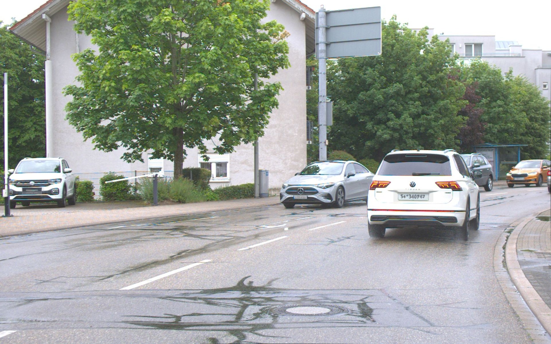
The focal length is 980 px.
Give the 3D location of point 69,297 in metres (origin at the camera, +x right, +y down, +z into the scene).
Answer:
(-2.16, 1.36, 10.44)

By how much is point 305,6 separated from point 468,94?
1163 cm

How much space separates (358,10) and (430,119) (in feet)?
48.4

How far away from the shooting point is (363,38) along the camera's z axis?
36.8 meters

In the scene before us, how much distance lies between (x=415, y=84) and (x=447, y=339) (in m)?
43.1

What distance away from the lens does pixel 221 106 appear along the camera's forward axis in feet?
108

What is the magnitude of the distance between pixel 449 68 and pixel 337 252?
37.2m

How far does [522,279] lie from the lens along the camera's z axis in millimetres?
12464

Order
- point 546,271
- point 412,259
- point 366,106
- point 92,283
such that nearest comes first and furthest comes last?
point 92,283 → point 546,271 → point 412,259 → point 366,106

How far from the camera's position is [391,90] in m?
49.9

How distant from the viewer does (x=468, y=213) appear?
16889 mm

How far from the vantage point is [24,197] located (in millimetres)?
29469

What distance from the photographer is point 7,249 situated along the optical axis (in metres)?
16.2

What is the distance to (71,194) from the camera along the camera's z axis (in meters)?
29.7

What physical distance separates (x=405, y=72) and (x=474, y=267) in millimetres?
37441

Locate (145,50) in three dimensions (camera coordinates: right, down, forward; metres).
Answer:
(-4.10, -3.75, 31.55)

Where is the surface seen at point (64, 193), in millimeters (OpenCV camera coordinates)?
(-6280, 735, 29457)

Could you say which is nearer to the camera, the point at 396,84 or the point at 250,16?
the point at 250,16

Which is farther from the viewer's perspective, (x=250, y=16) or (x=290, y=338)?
(x=250, y=16)

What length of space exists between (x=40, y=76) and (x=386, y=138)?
37696mm

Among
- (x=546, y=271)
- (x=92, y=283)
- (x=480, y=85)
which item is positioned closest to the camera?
(x=92, y=283)

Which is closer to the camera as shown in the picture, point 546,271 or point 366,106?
point 546,271

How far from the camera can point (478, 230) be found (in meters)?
19.8
